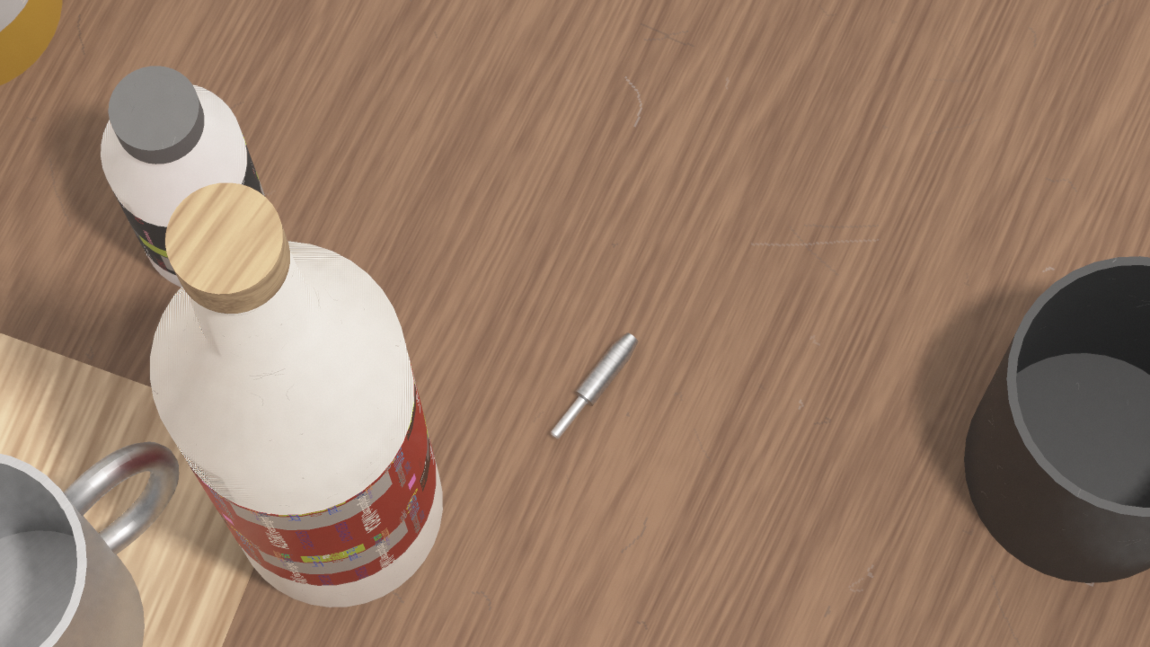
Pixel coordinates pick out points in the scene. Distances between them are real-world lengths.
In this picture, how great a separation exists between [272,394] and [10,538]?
253 millimetres

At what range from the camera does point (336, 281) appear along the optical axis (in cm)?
76.2

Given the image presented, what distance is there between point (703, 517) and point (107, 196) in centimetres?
25.5

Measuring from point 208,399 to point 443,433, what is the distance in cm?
22.8

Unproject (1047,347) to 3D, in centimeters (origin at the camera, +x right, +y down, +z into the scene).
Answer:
(17.0, 0.9, 95.4)

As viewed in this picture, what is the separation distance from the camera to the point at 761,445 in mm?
968

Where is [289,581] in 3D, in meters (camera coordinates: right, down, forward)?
(-0.099, 0.090, 0.919)

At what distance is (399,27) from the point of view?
1.018 metres

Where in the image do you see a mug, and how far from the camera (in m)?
(53,556), 0.955 m

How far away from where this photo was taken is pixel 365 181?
1000 millimetres

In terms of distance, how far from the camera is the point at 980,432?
0.923m

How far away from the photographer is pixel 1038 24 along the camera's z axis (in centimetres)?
101.5

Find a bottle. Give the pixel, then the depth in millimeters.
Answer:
(168, 152), 876 millimeters

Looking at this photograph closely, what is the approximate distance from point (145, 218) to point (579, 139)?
0.178 m

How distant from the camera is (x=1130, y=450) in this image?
0.962 metres

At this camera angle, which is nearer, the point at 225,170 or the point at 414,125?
the point at 225,170

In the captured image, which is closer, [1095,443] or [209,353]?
[209,353]

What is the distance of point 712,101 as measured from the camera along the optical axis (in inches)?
39.65

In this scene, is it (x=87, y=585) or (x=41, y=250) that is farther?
(x=41, y=250)
